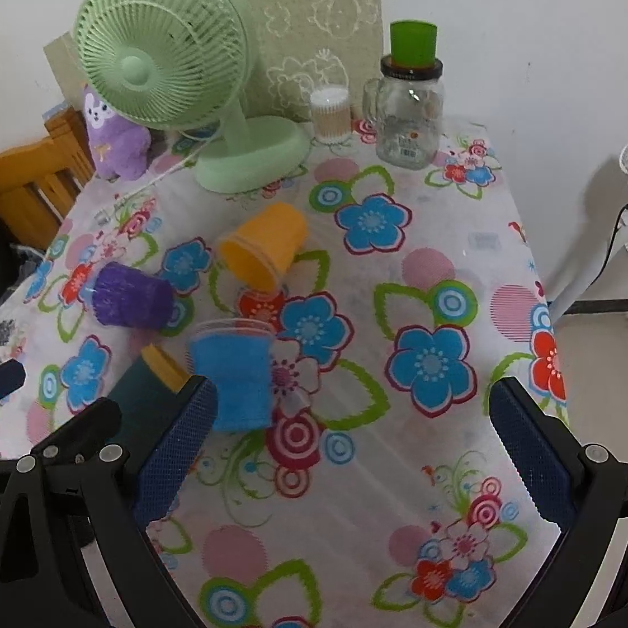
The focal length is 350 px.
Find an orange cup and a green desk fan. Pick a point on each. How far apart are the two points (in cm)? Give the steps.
Orange cup: pixel (258, 253), depth ≈ 28.3 cm
Green desk fan: pixel (164, 36), depth ≈ 20.9 cm
Difference across the image ≈ 20.9 cm
Depth difference = 28.3 - 20.9 = 7.4 cm
Distance = √(difference across the image² + depth difference²) = √(20.9² + 7.4²) = 22.2 cm
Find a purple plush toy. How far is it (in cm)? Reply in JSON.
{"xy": [118, 142], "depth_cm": 42.5}
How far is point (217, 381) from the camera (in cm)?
24.2
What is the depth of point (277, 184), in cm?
43.4
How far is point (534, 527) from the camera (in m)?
0.201
